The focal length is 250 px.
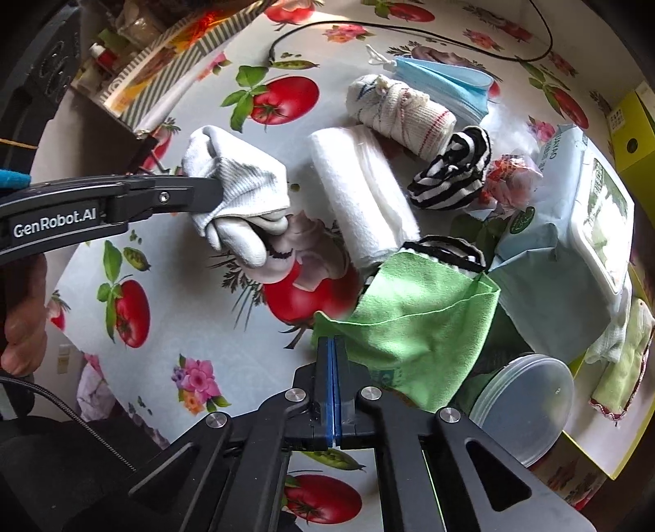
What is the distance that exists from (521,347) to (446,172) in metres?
0.12

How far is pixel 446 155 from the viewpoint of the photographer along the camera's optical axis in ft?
0.44

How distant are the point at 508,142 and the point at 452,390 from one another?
201mm

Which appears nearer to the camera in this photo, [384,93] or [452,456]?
[452,456]

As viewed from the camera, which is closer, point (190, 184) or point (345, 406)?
point (345, 406)

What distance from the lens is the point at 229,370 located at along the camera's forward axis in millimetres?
171

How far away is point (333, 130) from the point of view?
6.03 inches

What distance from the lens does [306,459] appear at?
0.15 m

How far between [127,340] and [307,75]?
0.32 metres

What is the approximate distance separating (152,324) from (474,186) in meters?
0.27

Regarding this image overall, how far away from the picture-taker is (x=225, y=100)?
0.20m

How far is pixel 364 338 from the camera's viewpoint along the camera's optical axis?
0.414 feet

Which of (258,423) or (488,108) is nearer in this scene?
(258,423)

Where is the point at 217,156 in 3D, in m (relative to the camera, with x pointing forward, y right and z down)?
(0.123, -0.063, -0.070)

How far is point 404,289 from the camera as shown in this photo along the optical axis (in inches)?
4.89

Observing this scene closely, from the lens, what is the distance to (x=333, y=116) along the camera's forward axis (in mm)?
177

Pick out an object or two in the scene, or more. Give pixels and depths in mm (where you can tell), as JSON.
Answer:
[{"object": "clear plastic lid", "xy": [523, 404]}, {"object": "black-and-white striped sock", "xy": [455, 175], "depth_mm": 121}, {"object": "rolled bandage-like cloth", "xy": [401, 110], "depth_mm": 130}, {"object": "green cloth", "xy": [417, 327], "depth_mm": 122}, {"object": "white rolled towel", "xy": [364, 192], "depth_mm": 144}, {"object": "blue face mask", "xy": [446, 82], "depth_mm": 138}]

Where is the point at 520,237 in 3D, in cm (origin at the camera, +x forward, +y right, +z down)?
(11.5, 11.4, -2.4)
